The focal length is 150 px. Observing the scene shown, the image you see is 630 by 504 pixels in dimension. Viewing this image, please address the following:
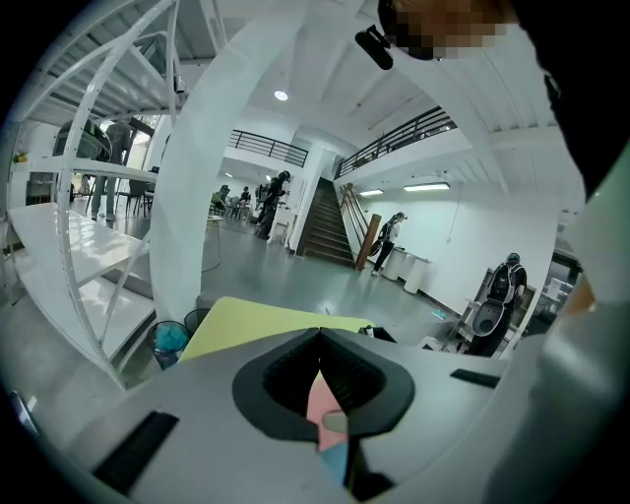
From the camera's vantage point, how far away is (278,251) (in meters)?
2.532

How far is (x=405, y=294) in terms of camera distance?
2.427 meters

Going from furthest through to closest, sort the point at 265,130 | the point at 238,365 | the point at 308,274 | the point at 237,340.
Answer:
the point at 265,130, the point at 308,274, the point at 237,340, the point at 238,365

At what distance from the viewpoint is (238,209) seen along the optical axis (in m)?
4.521

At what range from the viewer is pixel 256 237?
2966 millimetres

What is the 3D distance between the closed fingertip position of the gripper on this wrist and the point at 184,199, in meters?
0.795

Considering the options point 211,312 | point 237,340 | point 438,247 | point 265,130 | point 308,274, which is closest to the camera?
point 237,340

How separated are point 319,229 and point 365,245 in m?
1.086

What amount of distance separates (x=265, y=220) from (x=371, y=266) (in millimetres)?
2831

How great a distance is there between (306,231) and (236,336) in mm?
2392

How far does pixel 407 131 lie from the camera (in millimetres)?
2537

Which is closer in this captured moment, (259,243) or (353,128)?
(259,243)

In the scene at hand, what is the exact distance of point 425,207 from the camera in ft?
9.689

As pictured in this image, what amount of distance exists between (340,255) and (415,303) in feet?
5.748

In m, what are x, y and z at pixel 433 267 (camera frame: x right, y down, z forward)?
(2.347, 0.245, 2.598)

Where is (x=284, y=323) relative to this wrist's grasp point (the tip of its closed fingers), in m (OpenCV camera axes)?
(-0.111, 0.158, 0.323)

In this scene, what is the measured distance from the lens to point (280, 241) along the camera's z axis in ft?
10.419

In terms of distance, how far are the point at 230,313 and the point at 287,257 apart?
2.052m

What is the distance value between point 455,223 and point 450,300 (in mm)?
1481

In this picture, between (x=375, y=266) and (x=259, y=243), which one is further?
(x=375, y=266)

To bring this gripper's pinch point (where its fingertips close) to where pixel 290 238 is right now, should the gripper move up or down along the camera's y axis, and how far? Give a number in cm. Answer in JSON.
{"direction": "up", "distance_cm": 37.0}

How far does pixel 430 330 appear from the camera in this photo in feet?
4.955

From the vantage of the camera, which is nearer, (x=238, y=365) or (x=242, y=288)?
(x=238, y=365)

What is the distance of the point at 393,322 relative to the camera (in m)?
1.426

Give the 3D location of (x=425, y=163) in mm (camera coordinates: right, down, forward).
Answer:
(1921, -1640, 2084)

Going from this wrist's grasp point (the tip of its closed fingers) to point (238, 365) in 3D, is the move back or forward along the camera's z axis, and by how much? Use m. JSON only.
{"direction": "back", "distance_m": 0.055}

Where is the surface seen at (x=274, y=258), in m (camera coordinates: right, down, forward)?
(-0.658, 0.047, 2.166)
